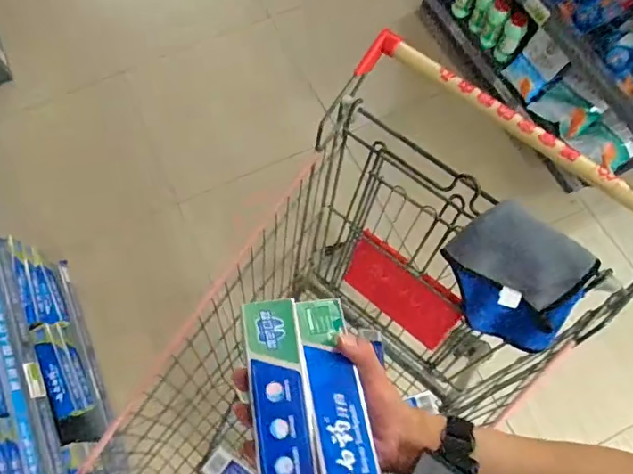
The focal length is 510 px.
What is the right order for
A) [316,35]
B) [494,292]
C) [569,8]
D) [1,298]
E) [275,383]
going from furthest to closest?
[316,35] → [569,8] → [1,298] → [494,292] → [275,383]

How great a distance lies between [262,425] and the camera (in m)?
0.396

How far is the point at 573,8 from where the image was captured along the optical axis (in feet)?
4.280

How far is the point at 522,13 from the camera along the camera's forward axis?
56.64 inches

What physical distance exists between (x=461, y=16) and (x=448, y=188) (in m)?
1.156

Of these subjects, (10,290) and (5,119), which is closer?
(10,290)

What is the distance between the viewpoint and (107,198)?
5.158ft

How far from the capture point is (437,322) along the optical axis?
0.903 metres

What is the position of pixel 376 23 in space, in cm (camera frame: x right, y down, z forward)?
(23.1, -82.1, 195.1)

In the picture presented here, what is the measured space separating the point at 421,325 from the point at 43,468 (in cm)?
79.2

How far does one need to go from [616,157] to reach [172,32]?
154.1cm

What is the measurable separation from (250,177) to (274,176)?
7.6 centimetres

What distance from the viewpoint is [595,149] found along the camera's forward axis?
144.6cm

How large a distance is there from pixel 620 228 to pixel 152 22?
1730 millimetres

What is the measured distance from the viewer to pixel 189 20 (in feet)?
6.165

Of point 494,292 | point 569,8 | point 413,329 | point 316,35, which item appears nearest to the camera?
point 494,292

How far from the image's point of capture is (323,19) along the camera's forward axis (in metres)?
2.044

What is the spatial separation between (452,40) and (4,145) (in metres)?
1.491

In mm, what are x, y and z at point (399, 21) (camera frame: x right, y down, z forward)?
(313, -809, 1907)

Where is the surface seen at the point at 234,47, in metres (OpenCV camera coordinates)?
(-0.301, -0.692, 1.855)

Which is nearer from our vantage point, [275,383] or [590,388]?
[275,383]

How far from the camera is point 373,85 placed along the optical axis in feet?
5.770
